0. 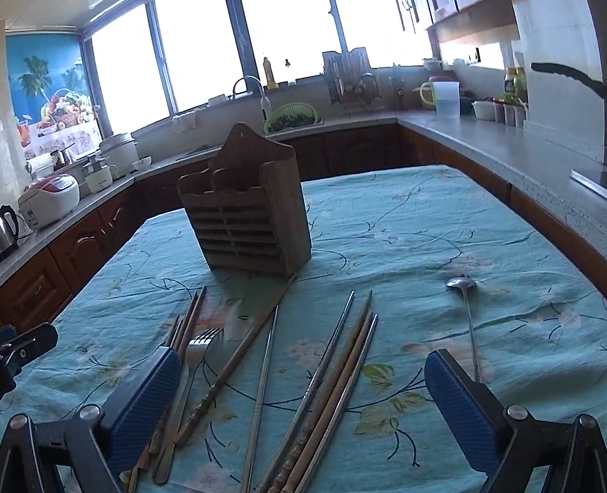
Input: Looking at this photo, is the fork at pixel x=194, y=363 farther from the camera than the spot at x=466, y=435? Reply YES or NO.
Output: YES
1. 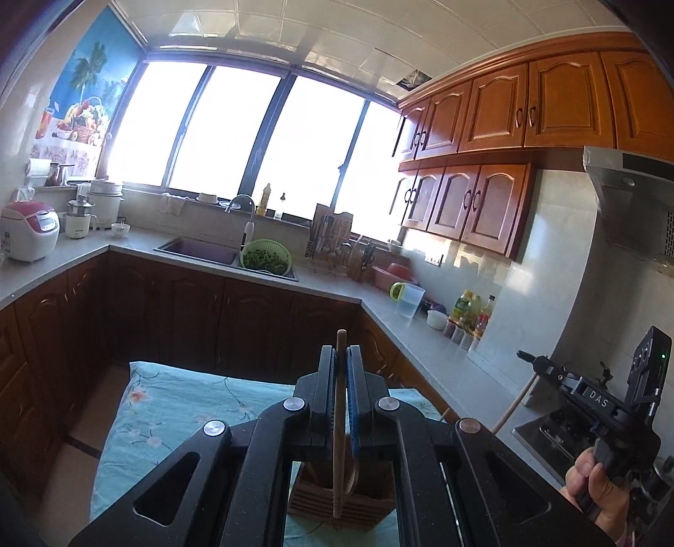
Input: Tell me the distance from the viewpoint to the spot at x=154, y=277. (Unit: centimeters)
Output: approx. 104.1 cm
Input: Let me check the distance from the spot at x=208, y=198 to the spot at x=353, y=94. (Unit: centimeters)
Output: approx. 139.2 cm
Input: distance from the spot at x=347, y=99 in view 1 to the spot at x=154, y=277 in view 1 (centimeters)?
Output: approx. 186.8 cm
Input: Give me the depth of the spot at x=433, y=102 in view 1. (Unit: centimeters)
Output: approx. 130.3 cm
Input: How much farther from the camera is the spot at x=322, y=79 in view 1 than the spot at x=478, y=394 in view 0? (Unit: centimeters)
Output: 147.8 cm
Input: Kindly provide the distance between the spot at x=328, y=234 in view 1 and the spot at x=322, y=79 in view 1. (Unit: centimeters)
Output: approx. 129.7 cm
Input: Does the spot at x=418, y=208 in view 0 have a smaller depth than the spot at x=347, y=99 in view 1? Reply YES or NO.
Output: YES
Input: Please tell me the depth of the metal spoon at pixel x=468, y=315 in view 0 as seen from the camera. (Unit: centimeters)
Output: approx. 23.9 cm
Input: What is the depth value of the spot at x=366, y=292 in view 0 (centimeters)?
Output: approx. 30.5 cm
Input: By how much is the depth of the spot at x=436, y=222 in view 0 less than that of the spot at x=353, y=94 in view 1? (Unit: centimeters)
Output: 126.0 cm
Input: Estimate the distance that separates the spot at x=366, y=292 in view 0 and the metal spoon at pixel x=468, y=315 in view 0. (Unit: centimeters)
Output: approx. 11.0 cm
